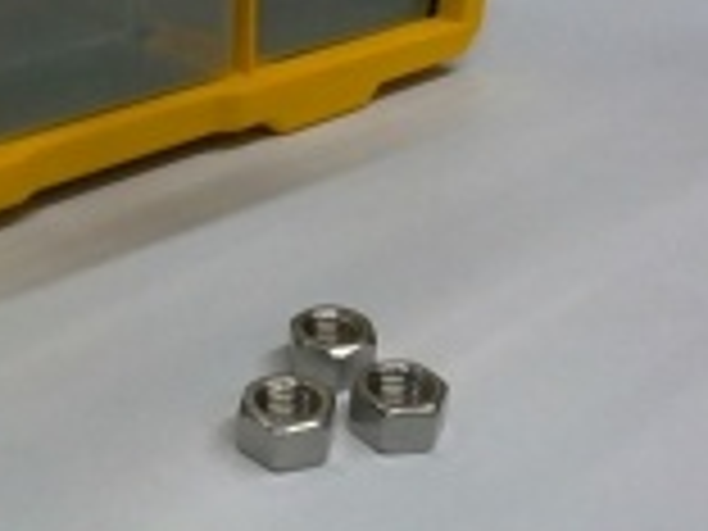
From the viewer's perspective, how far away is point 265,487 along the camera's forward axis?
0.217 metres

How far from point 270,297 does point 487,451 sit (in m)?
0.081

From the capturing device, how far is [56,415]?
0.231m

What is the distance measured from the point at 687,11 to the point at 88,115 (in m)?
0.370

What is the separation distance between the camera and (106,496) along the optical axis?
21.0 cm

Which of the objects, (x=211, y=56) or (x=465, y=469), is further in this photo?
(x=211, y=56)

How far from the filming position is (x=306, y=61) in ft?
1.287

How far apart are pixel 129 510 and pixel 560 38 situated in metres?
0.379

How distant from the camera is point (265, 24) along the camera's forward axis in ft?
1.225

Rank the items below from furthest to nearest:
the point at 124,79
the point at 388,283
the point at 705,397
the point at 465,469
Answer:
1. the point at 124,79
2. the point at 388,283
3. the point at 705,397
4. the point at 465,469

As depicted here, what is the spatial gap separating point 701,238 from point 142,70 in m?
0.194

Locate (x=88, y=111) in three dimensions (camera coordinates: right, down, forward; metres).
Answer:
(-0.091, -0.053, 0.328)

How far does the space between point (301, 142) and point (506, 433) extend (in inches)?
6.88

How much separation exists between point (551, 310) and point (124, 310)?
0.121 meters

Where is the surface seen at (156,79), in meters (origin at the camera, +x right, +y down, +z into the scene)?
(-0.071, -0.066, 0.344)

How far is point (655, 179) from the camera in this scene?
377 millimetres

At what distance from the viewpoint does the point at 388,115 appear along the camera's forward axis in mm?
413

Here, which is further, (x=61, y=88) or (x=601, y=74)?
(x=601, y=74)

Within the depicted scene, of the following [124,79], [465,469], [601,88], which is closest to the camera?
[465,469]

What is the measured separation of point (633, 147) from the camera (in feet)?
1.314

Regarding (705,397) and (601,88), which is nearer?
(705,397)

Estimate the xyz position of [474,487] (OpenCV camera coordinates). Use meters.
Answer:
(0.026, 0.050, 0.225)

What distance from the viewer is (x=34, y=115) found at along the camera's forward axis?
312mm
